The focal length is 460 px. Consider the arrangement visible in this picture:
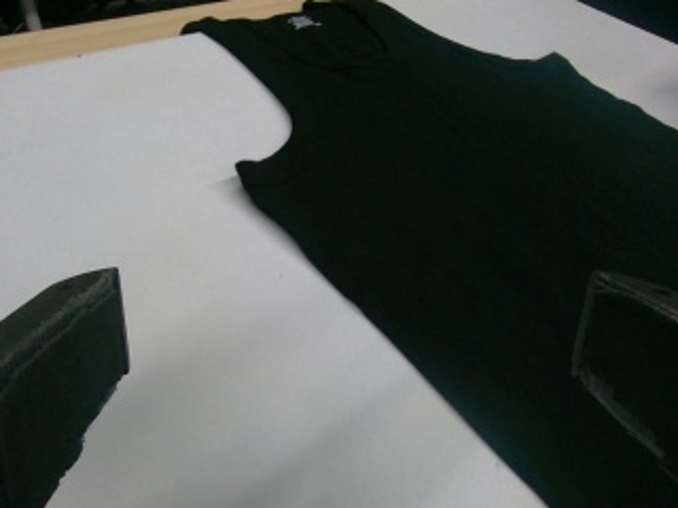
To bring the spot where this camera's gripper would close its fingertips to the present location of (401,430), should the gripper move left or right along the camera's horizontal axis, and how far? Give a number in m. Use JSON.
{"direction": "right", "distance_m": 0.023}

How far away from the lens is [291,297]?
0.732 feet

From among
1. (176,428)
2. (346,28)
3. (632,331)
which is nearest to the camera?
(632,331)

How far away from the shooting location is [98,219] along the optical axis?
233 mm

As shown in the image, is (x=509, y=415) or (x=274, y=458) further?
(x=509, y=415)

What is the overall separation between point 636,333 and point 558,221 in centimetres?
23.7

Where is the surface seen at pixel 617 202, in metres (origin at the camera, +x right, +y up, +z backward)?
(0.187, 0.035, -0.321)

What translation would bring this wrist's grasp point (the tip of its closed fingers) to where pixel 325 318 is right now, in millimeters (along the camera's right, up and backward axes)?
(-9, -23, -105)

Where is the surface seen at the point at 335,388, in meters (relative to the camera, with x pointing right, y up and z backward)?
(-0.002, -0.057, -0.197)

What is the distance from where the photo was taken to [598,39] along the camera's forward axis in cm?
52.8

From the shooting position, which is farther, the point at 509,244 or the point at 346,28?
the point at 346,28

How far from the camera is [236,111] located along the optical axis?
1.044 ft

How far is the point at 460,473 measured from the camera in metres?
0.183

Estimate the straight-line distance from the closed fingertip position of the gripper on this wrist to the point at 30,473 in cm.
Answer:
7.4

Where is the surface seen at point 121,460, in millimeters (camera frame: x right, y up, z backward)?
(-79, -75, -162)

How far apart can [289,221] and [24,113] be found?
18.7 centimetres

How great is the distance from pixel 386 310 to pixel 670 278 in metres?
0.180

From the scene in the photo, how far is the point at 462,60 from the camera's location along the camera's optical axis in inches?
16.82

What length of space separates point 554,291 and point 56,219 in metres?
0.267

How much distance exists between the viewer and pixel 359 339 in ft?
0.705

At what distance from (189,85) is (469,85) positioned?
231mm

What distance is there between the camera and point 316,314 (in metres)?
0.219

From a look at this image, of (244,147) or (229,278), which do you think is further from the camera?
(244,147)

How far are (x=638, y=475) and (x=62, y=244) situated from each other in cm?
27.7

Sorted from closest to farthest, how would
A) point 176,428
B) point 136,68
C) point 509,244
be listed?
point 176,428 < point 509,244 < point 136,68

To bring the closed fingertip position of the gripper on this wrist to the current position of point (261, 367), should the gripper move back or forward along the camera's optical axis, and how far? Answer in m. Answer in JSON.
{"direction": "forward", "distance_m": 0.082}

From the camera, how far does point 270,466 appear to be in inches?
6.73
